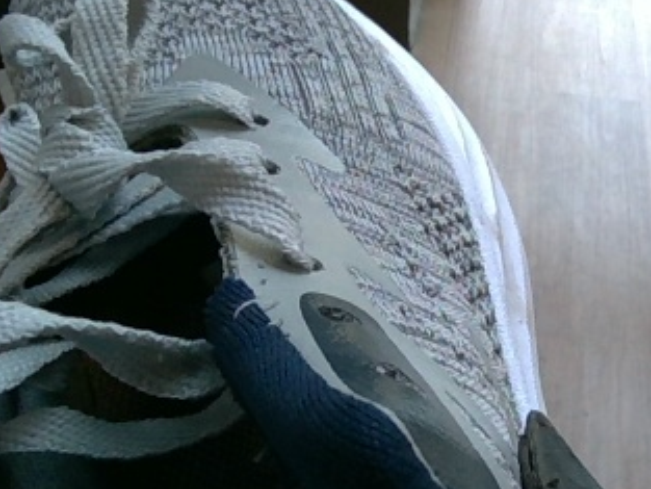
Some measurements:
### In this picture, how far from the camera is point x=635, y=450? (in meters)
0.607 m

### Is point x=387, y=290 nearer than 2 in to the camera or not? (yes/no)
no

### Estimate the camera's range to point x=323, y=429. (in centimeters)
6.9 cm

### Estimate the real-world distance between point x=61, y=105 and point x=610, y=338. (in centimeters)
62.9 cm

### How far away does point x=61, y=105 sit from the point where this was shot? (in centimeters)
12.5 cm

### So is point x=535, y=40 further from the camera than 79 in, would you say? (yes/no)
no

